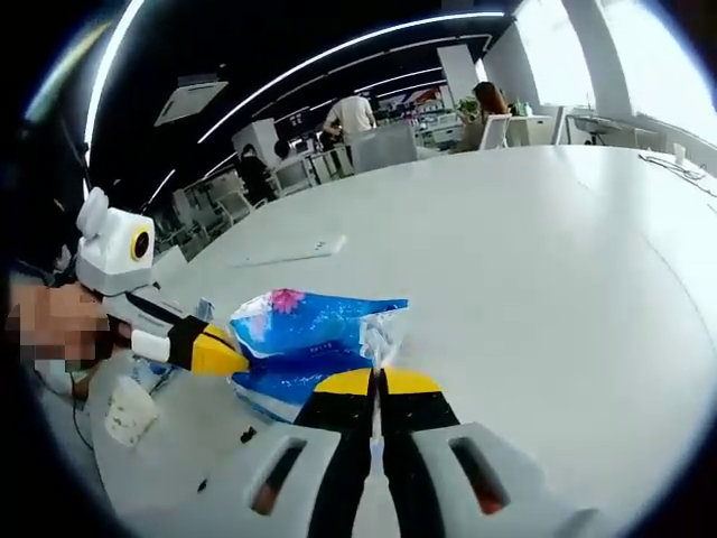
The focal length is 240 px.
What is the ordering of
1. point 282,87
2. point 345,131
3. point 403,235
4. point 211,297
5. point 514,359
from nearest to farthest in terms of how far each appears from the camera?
1. point 514,359
2. point 403,235
3. point 211,297
4. point 345,131
5. point 282,87

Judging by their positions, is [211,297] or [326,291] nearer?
[326,291]

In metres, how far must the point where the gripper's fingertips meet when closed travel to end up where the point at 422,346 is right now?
0.054

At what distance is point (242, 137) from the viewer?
4874 mm

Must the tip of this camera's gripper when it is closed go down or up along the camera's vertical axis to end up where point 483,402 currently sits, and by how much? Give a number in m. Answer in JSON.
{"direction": "down", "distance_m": 0.034}

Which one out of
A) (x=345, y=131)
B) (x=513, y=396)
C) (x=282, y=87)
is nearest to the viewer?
(x=513, y=396)

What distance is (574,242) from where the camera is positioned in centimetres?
19.7

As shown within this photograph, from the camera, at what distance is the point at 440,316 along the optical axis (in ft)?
0.630

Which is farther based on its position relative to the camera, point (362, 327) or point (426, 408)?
point (362, 327)

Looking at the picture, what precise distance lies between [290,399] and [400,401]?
9.5 cm

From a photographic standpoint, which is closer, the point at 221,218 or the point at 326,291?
the point at 326,291

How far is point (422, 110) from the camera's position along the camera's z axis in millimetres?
4877

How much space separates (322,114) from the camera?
4.998 metres

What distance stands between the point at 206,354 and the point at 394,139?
1.562 meters

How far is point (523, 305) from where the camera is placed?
0.167 meters

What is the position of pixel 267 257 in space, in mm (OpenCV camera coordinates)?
(-208, -7, 442)

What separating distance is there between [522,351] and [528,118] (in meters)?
3.189

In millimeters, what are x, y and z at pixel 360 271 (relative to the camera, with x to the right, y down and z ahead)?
(-13, 14, 293)

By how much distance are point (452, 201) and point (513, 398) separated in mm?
347

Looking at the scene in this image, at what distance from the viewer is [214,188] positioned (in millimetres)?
4608

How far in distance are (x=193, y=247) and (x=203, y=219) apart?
675mm

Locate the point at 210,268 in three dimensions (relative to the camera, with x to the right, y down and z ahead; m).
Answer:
(-0.440, 0.021, 0.539)

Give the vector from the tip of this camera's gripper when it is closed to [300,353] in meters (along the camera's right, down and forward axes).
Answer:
(-0.061, 0.011, 0.027)

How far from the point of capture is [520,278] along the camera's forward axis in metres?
0.192

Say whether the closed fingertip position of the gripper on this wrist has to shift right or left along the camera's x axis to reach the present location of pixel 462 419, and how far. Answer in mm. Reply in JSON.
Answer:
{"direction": "right", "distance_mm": 44}

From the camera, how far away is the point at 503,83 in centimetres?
348.5

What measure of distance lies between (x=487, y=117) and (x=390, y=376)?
5.653 feet
